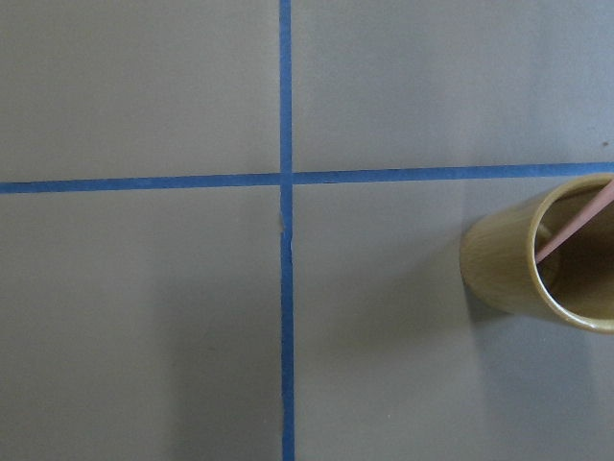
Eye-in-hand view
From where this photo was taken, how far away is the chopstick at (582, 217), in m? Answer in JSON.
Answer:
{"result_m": 0.258}
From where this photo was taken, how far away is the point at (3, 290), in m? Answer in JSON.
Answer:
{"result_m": 0.377}
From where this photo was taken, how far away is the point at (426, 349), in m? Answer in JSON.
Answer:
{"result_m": 0.355}
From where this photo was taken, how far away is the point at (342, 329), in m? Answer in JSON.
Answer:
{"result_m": 0.360}
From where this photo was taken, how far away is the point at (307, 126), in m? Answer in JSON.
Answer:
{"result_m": 0.375}
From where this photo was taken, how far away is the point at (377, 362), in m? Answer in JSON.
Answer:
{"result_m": 0.356}
